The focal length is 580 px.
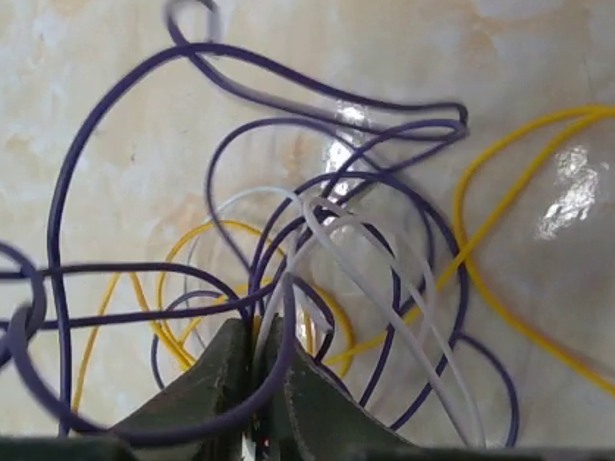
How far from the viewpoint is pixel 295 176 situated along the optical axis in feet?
0.575

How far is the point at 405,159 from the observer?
0.156 meters

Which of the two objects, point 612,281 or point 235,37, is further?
point 235,37

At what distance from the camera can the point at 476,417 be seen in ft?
0.491

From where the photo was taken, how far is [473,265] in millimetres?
148

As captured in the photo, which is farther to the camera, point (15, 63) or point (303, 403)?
point (15, 63)

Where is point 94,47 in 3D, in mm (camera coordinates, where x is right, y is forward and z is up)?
(-83, 222, 72)

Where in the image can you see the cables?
(308, 212)

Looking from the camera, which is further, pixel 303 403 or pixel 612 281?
pixel 612 281

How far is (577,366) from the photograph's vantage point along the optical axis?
0.448 feet

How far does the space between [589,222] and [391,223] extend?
0.158 feet

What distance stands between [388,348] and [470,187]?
0.164ft

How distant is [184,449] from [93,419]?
0.199 m

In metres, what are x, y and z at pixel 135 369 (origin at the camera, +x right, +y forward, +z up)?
(-0.068, 0.223, -0.055)

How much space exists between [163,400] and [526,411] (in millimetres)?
95

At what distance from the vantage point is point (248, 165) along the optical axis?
185 mm

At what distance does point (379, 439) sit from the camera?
0.076 m

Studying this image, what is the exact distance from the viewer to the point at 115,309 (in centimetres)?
22.8
